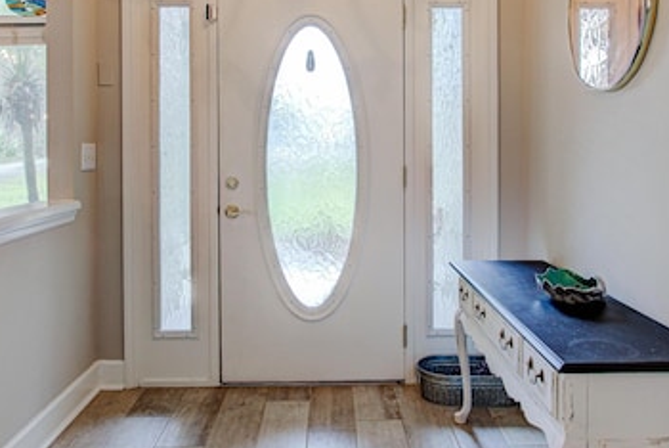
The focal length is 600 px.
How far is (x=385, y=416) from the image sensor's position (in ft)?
9.10

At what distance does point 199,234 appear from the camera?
3.03 m

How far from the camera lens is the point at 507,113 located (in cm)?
296

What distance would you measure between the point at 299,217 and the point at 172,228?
634mm

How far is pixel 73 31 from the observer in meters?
2.63

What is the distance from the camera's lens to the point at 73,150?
2.72m

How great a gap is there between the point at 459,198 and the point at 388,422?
1.11m

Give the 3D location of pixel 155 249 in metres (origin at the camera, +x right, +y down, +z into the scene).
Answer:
(-0.89, 0.12, 3.04)

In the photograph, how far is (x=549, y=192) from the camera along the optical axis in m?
2.69

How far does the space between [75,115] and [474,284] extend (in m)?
1.89

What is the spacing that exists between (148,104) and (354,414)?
1766 millimetres

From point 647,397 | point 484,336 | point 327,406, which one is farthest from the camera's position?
point 327,406

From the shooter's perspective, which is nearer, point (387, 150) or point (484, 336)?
point (484, 336)

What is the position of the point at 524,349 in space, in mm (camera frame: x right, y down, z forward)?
(555, 356, 1777)

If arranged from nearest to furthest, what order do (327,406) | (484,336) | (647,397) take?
(647,397) → (484,336) → (327,406)

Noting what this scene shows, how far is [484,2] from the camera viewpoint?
288 centimetres

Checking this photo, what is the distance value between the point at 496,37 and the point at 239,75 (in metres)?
1.30

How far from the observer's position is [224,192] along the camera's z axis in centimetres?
301

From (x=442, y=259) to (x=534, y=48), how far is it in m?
1.14

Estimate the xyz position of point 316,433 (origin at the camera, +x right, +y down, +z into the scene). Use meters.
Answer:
(-0.07, 0.86, 2.63)

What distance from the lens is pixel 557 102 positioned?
254cm

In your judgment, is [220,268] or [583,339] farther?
[220,268]
